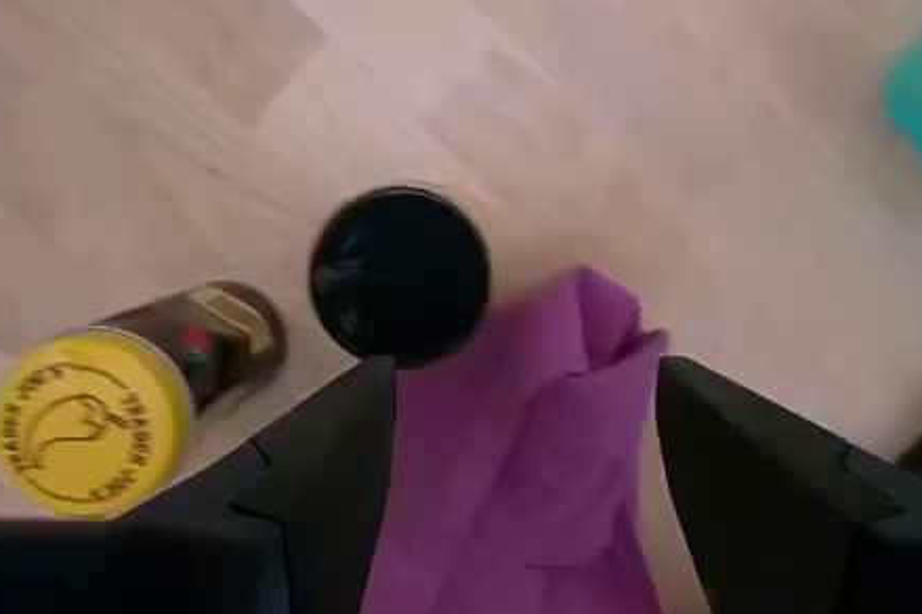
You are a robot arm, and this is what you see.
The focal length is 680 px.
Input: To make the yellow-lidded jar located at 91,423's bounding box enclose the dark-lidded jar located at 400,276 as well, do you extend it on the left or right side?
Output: Right.
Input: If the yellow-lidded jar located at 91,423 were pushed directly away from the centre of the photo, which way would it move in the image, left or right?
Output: Left.
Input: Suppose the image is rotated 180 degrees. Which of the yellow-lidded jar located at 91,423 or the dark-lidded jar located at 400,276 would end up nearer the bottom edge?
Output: The dark-lidded jar.
